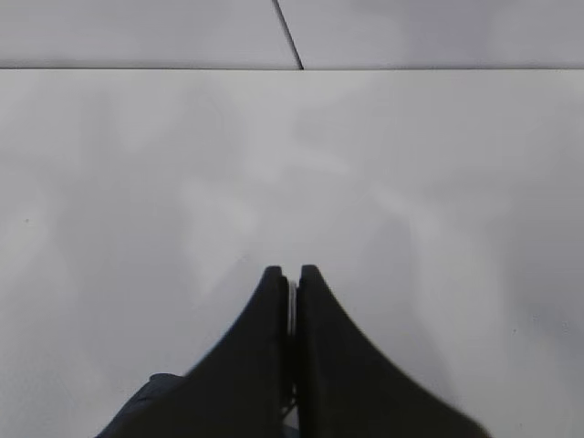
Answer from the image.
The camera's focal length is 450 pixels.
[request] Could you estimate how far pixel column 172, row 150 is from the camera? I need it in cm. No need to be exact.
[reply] 33 cm
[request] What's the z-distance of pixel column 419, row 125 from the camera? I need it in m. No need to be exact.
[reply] 0.29 m
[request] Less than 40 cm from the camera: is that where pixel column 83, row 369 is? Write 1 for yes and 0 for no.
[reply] 1
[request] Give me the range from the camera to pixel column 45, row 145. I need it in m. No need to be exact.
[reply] 0.36 m
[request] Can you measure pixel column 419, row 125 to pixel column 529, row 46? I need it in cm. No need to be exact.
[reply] 8 cm
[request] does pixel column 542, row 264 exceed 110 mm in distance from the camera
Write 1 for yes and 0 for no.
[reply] 1
